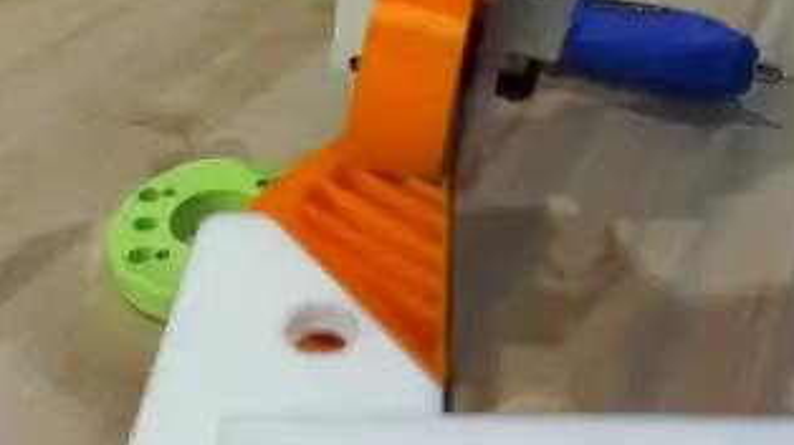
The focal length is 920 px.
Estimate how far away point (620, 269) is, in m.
0.397
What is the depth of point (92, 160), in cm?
45.7
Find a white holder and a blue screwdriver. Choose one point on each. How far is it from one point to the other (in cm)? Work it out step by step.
White holder: pixel (254, 367), depth ≈ 14.0 cm
Blue screwdriver: pixel (661, 46), depth ≈ 48.3 cm
Difference across the image ≈ 16.0 cm
Depth difference = 48.3 − 14.0 = 34.3 cm
Total distance = √(difference across the image² + depth difference²) = √(16.0² + 34.3²) = 37.8 cm
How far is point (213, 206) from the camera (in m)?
0.410
